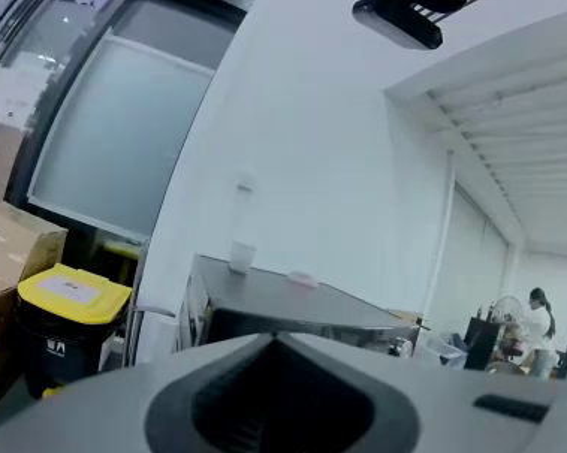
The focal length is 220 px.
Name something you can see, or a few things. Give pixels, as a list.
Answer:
- grey table (299, 301)

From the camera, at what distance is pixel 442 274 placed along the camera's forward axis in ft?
7.330

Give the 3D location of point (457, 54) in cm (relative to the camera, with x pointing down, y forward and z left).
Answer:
(-100.6, 94.7, -103.0)

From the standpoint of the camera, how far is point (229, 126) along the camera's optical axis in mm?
1061

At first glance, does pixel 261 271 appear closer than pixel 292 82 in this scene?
Yes

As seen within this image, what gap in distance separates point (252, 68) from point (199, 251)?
1.023 metres

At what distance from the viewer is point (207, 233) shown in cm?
105.2

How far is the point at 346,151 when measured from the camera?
1372 mm

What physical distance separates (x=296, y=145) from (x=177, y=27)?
122.0 cm

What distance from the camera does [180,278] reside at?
1.003 meters

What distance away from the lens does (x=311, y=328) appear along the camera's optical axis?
37.8cm

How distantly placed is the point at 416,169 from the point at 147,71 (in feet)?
6.905

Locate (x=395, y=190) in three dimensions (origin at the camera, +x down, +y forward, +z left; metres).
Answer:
(-0.267, 1.592, -0.840)

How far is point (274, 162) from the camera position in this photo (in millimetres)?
1175

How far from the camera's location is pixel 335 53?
51.52 inches

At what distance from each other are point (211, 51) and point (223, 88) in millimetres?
598

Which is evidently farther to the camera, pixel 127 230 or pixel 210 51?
pixel 210 51

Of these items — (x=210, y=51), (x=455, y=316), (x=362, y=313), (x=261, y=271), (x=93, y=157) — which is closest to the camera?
(x=362, y=313)
